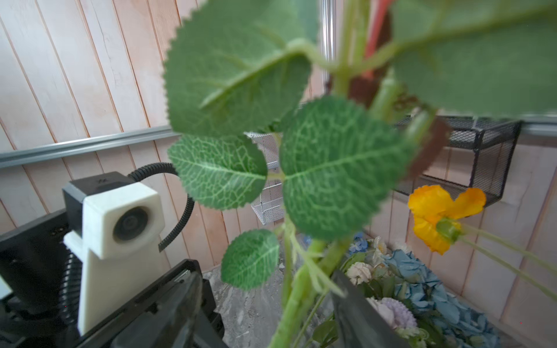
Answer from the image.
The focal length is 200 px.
(1) How far is it from the spot at pixel x=88, y=143 over to the spot at pixel x=407, y=310, in inches?
Solution: 30.6
(2) How far is it from the spot at pixel x=63, y=34 over to the spot at pixel x=124, y=205, in inches?
Solution: 23.5
(3) How far is it from the spot at pixel x=321, y=314 over to the spot at pixel x=194, y=282, in inches?
Solution: 19.0
